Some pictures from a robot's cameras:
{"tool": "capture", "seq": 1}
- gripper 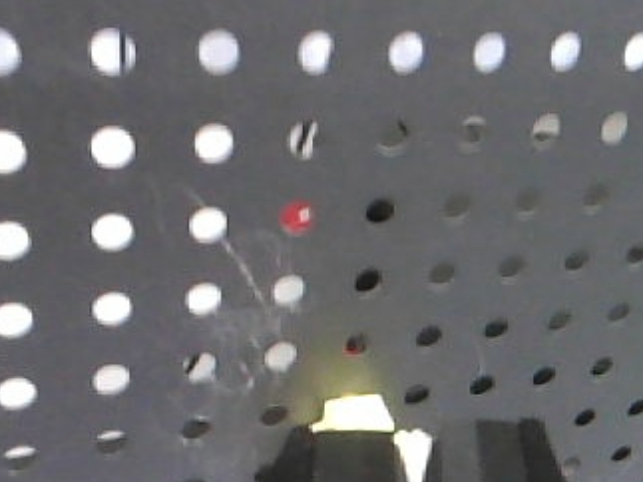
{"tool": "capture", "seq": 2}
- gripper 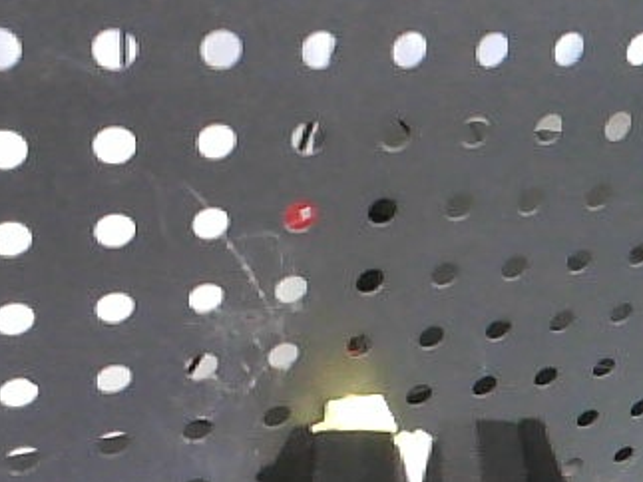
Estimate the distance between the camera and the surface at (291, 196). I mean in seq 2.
Around 17.6 centimetres.
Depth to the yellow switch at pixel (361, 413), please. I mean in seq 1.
It's roughly 20.4 centimetres from the lens.
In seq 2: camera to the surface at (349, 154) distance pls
Its depth is about 17.5 centimetres.
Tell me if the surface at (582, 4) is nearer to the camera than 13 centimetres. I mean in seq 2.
no
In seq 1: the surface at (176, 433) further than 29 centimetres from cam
no
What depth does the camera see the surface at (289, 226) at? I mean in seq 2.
Looks like 17.9 centimetres.
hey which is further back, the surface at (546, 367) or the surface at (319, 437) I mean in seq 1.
It's the surface at (546, 367).
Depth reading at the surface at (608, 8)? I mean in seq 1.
About 17.7 centimetres from the camera.
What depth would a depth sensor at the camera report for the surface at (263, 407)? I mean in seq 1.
Estimated at 20.1 centimetres.
